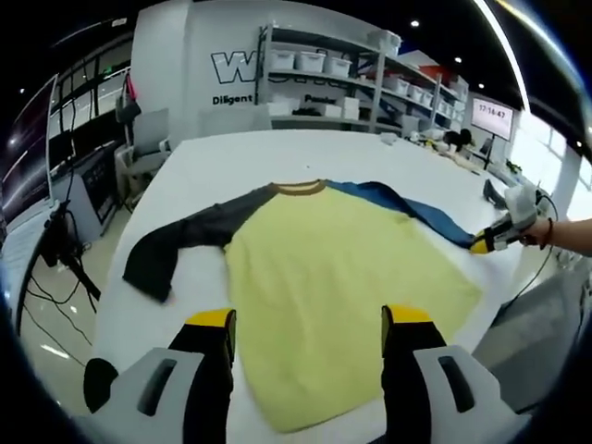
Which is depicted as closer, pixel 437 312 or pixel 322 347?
pixel 322 347

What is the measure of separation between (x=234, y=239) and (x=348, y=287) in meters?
0.18

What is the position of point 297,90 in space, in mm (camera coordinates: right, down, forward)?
(-41, -1849, 2310)

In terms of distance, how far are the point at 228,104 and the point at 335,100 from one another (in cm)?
158.5

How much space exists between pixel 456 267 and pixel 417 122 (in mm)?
2954

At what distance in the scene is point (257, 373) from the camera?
150 mm

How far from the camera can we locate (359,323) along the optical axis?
0.657ft

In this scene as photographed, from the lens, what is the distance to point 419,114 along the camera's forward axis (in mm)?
3035

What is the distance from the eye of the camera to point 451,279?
24.7cm

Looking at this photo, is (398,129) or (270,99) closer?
(270,99)

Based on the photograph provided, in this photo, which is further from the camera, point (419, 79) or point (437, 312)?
point (419, 79)

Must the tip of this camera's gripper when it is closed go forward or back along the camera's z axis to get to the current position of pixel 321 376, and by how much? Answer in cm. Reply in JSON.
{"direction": "forward", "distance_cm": 2.5}

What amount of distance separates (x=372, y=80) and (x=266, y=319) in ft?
10.21

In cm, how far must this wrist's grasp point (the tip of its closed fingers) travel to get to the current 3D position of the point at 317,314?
10.5

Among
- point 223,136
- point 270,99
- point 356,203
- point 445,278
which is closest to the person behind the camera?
point 445,278

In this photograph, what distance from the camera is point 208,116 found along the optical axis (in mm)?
923

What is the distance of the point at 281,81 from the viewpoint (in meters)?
2.17

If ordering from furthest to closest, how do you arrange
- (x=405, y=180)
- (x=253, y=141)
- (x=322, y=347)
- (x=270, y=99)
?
(x=270, y=99), (x=253, y=141), (x=405, y=180), (x=322, y=347)

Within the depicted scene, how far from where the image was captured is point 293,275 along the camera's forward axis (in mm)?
255

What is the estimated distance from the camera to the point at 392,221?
0.37 metres

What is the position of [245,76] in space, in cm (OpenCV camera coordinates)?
(-70.6, -188.2, 195.3)

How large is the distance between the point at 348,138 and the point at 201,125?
83.7 cm

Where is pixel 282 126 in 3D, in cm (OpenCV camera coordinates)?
(-23.4, -126.8, 238.0)

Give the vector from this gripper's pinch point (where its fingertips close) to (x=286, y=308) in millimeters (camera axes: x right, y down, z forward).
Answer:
(-14, 51, 90)

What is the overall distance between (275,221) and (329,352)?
0.23 metres

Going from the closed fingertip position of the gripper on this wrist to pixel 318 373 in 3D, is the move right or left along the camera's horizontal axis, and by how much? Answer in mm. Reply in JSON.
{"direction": "right", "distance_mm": 21}

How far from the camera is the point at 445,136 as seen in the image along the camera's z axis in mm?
1622
